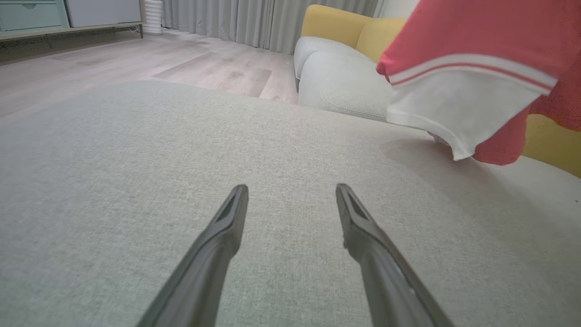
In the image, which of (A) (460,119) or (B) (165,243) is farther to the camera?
(A) (460,119)

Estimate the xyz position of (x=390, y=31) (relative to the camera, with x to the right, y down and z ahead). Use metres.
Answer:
(0.744, -1.061, 1.624)

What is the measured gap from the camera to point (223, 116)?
307mm

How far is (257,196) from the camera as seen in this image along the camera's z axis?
0.20 metres

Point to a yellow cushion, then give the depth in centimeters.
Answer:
[336,22], 243.1 centimeters

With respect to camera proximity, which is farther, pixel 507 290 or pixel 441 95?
pixel 441 95

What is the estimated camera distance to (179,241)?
15.3 cm

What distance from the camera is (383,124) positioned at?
40.6 centimetres

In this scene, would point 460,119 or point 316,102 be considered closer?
point 460,119

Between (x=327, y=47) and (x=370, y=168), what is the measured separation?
175.3cm

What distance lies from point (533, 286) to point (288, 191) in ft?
0.74

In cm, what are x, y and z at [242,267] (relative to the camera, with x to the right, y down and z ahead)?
(-3.2, 6.3, 14.7)

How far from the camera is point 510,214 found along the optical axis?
0.24m

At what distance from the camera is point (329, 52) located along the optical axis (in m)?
1.42

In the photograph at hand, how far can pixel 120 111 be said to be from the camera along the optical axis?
0.912 feet

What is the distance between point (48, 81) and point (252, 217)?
1674 millimetres

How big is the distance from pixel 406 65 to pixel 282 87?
5.493ft

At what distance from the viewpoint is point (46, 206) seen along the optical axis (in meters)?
0.15
